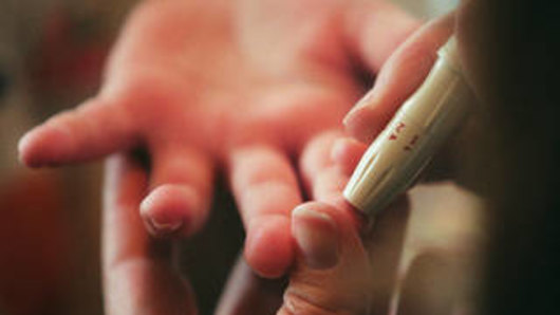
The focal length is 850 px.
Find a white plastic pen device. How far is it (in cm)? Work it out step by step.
Pixel: (411, 134)
Edge pixels: (358, 208), (460, 67)
Size in the image = sqrt((460 - 358)^2 + (208 - 67)^2) = 174 px
Physical size ≈ 4.7 cm
Distance from the camera = focal length * physical size / size in the image = 850 * 4.7 / 174 = 23.0 cm
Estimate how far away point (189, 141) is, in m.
0.319
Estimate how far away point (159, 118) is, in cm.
33.2
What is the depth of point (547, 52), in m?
0.203
